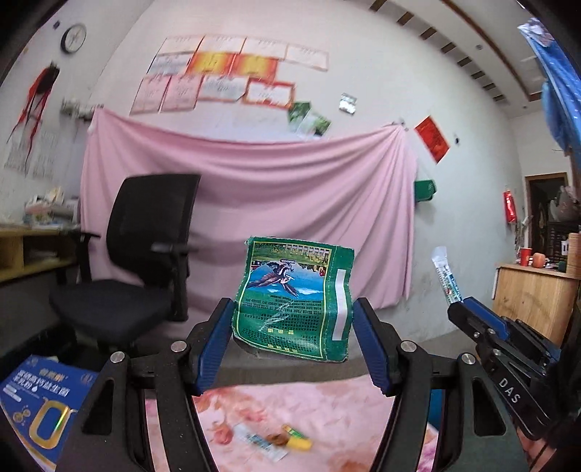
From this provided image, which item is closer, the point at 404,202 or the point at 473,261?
the point at 404,202

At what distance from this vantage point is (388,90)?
1.247 m

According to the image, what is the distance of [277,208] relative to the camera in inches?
41.59

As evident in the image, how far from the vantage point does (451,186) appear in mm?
1429

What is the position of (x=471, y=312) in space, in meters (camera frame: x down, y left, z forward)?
(0.054, -0.144, 0.130)

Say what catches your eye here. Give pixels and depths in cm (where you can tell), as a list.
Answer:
- clock [73,37]
- green packet [296,301]: 11.2 cm
- red cup [525,256]

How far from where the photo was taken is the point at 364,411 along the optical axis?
0.269 meters

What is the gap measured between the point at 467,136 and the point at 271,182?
6.839ft

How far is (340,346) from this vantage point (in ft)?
0.328

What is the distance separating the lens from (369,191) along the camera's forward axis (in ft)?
3.868

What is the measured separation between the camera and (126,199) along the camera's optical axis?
0.796 metres

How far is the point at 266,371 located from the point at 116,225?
1.071m

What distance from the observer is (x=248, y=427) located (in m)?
0.227

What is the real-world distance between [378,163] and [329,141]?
32.3 centimetres

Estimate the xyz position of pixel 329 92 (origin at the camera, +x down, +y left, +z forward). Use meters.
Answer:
(-0.941, -0.233, 1.136)

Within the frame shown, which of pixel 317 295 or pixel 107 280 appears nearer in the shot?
pixel 317 295

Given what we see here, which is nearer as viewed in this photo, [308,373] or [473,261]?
[308,373]

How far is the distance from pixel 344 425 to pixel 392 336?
0.941ft
